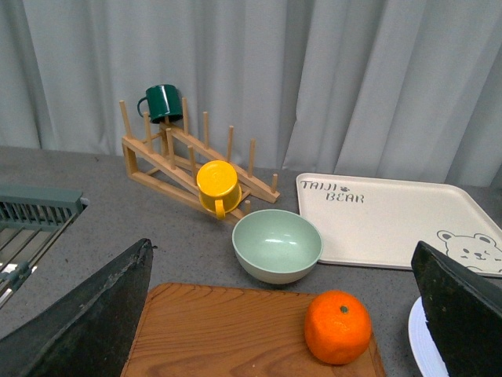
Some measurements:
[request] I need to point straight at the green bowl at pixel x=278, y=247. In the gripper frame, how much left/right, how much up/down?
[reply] Right: 36 millimeters, down: 268 millimeters
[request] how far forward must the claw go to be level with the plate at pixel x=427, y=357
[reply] 135 millimeters
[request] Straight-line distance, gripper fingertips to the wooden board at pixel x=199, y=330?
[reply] 328 millimeters
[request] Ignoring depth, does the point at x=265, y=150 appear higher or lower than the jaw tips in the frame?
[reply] Higher
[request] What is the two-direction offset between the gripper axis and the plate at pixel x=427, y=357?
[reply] Right: 194 millimeters, down: 275 millimeters
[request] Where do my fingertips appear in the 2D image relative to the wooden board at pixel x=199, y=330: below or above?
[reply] Above
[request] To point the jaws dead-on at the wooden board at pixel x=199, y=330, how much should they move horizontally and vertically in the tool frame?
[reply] Left: 73 millimeters, down: 271 millimeters
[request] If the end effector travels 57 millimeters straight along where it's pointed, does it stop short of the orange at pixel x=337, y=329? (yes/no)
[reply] Yes
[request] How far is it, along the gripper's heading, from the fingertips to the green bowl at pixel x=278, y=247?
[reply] 325 millimeters
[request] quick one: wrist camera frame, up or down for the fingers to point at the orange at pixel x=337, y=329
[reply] Down
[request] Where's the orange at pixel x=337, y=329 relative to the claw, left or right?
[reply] Right
